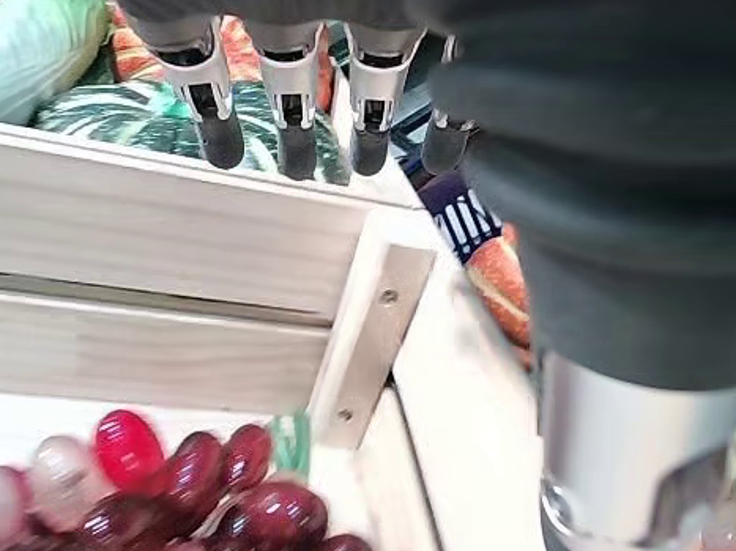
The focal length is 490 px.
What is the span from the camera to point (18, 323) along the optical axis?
0.768ft

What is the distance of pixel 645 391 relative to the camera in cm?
6.7

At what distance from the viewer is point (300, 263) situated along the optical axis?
9.93 inches

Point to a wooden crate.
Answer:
(107,260)

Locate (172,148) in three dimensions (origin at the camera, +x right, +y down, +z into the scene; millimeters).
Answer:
(-106, -68, 260)

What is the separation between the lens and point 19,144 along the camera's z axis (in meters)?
0.196

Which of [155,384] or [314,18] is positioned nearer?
[314,18]

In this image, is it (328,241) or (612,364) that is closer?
(612,364)

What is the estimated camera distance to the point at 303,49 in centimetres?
13.6

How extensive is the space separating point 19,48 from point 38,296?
170mm

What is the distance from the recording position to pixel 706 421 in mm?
68

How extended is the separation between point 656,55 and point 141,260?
231 millimetres

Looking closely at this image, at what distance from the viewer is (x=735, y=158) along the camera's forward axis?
48mm

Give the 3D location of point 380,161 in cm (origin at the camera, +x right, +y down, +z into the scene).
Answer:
(0.4, -4.3, 18.5)

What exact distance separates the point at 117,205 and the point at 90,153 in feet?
0.079

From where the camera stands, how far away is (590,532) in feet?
0.264

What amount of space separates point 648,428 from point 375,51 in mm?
112

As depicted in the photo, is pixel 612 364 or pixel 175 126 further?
pixel 175 126
